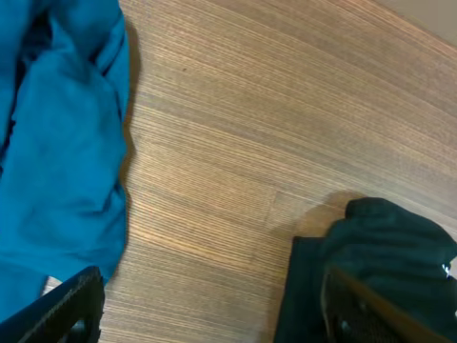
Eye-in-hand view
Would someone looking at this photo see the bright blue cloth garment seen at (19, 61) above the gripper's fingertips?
yes
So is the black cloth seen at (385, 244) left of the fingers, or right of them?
right
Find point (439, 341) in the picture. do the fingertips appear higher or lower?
higher
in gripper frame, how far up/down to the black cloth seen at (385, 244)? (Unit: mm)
149 millimetres down
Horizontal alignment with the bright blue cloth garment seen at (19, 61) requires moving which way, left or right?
left
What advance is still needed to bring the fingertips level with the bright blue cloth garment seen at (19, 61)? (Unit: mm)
192 millimetres
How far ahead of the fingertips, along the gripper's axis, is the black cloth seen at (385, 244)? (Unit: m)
0.199 metres
